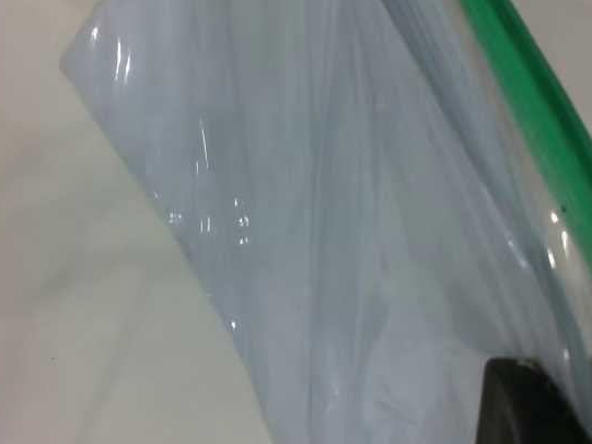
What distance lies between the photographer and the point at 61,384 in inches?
13.70

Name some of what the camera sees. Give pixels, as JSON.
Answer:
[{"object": "green strip", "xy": [548, 106]}]

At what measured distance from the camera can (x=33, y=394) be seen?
35.1cm

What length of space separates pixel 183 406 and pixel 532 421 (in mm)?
253

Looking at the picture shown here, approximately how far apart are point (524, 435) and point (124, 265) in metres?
0.278

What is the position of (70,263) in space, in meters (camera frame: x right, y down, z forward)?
(-0.121, 0.022, 0.355)

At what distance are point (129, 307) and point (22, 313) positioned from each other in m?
0.063

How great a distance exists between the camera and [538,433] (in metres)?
0.099

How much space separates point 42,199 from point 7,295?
56mm

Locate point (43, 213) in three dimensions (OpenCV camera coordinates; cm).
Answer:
(-13.8, -0.4, 36.2)

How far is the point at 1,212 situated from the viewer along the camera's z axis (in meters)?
0.368

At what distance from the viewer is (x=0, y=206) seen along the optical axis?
1.210 ft

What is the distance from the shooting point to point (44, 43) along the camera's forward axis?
0.375 meters

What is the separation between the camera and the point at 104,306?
1.138 ft

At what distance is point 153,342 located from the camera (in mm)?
337
